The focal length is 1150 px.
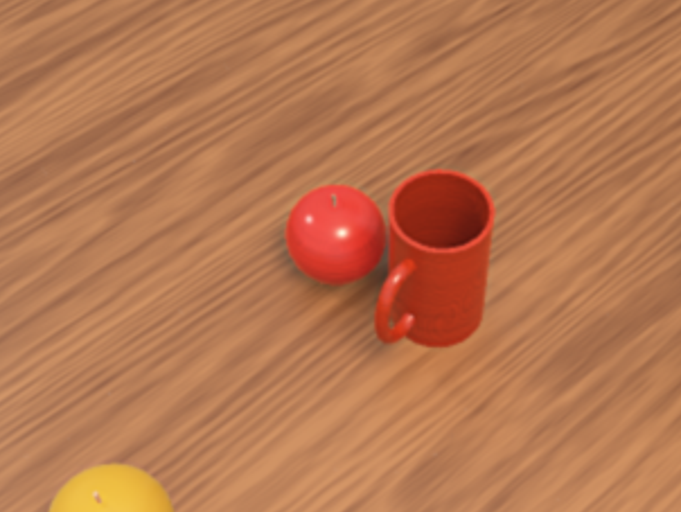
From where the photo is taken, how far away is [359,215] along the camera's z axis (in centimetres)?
81.1

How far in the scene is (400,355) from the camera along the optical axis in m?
0.81

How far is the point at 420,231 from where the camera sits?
2.664 feet

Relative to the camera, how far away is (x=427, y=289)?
76.2 cm

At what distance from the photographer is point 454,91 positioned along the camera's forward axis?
96.5 cm

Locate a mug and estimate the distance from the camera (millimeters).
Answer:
[436, 276], 747 millimeters

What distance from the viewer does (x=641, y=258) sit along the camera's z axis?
0.86m
